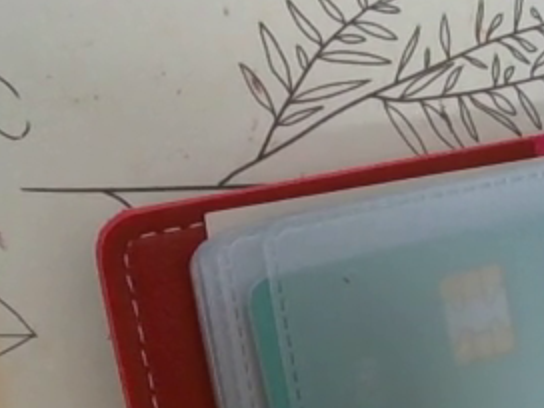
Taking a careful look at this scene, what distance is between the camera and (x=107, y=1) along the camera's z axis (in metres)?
0.100

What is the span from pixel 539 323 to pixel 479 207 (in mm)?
16

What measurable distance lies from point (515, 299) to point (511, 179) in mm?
15

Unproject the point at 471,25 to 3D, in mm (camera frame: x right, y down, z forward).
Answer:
(26, -24, 107)

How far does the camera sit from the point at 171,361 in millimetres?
93

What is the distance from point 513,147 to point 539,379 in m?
0.031

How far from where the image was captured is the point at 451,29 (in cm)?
10.6

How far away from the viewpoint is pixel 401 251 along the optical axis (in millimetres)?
92

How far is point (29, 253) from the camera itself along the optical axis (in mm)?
98

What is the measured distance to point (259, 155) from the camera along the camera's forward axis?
0.102 meters

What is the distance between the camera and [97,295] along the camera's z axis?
99 millimetres

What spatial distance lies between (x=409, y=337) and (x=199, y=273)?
26 millimetres

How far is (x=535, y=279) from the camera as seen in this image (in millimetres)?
95

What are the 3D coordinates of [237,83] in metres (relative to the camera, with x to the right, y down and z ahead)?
(-0.004, -0.015, 0.102)

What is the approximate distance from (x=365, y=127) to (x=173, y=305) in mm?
34

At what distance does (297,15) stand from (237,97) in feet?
0.043

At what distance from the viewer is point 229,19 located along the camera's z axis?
0.102m

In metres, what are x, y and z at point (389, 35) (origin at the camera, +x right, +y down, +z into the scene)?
(0.015, -0.022, 0.105)
